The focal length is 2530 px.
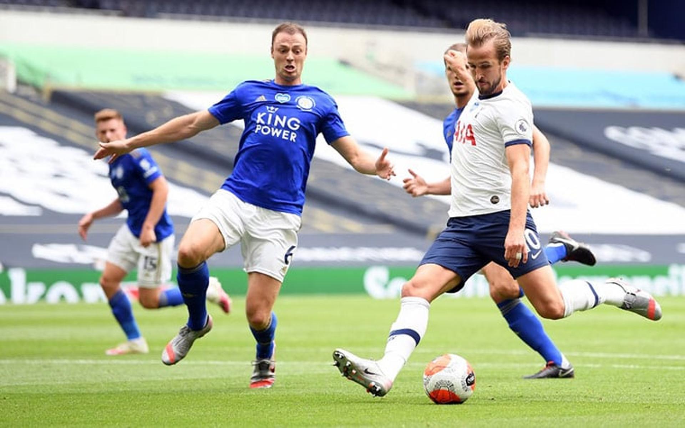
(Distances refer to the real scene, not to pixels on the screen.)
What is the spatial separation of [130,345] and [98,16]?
3866 centimetres

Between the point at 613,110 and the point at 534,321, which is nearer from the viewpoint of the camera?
the point at 534,321

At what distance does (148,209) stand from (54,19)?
122 ft

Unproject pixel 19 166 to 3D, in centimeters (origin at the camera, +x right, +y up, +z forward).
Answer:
(-702, 104, 5497)

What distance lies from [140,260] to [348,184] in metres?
36.1

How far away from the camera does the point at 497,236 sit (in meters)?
14.6

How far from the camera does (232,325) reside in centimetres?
3319

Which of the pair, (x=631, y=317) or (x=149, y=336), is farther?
(x=631, y=317)

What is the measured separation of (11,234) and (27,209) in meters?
1.65

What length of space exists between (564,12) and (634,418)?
64.7 metres

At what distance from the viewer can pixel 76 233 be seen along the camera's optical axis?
2061 inches

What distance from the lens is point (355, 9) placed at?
71062mm

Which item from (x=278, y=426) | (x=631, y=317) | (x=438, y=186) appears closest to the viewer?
(x=278, y=426)

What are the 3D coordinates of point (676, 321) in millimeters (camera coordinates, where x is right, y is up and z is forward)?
(4424, -1418, 33437)

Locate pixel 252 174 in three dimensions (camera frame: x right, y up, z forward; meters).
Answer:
(-0.58, 0.25, 16.41)

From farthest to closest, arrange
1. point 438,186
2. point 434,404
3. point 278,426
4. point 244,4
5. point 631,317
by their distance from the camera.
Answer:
1. point 244,4
2. point 631,317
3. point 438,186
4. point 434,404
5. point 278,426

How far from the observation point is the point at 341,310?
38625 millimetres

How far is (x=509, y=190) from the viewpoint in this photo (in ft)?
48.6

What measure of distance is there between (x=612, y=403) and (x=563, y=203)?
4913 centimetres

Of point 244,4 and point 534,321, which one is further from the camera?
point 244,4

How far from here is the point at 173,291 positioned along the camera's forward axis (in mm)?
24437

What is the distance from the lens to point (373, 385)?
13.4 meters

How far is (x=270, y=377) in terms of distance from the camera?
17.1 m
